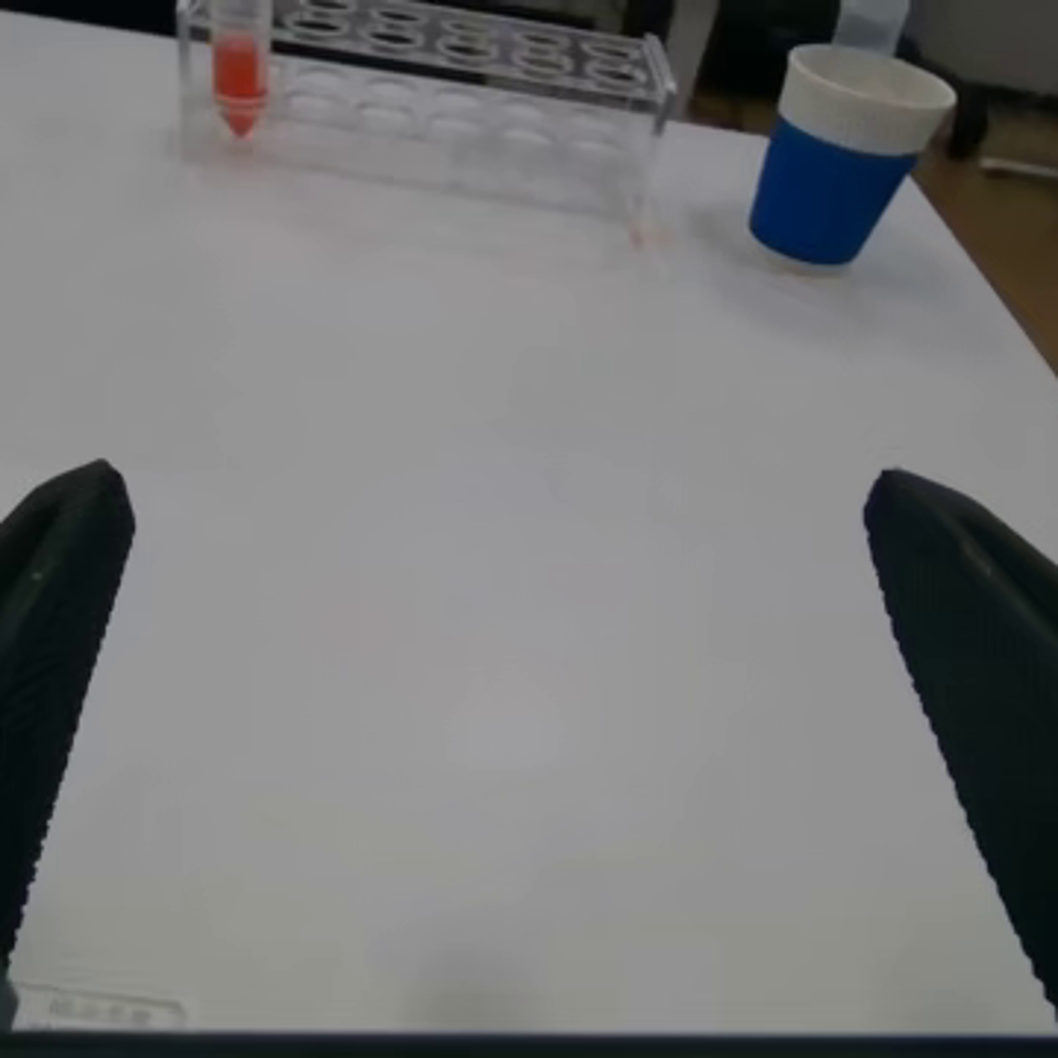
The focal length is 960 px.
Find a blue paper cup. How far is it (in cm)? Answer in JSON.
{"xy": [862, 104], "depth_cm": 43.0}
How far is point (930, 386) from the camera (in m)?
0.432
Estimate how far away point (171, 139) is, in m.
0.503
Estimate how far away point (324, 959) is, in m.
0.219
